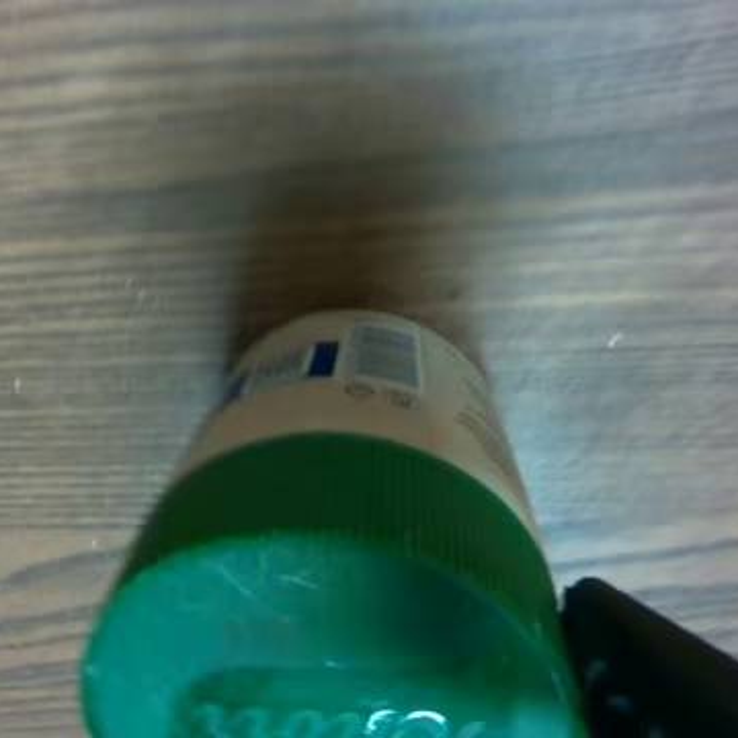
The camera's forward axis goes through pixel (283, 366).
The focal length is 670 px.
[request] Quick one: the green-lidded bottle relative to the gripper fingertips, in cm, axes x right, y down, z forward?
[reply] (0.6, -0.7, -1.9)
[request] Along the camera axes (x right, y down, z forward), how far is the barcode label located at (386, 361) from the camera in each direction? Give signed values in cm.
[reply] (1.9, -0.1, 12.1)
